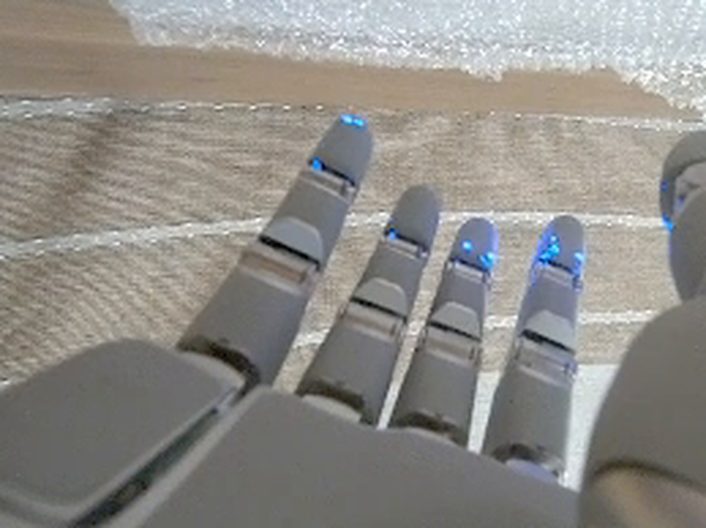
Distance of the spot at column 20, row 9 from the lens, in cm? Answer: 34.9 cm
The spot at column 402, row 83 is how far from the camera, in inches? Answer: 19.9 in
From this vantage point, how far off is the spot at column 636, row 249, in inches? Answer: 26.8 in
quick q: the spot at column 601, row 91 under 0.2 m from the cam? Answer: no
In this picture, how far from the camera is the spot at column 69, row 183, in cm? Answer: 58.8 cm
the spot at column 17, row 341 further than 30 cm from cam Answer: yes
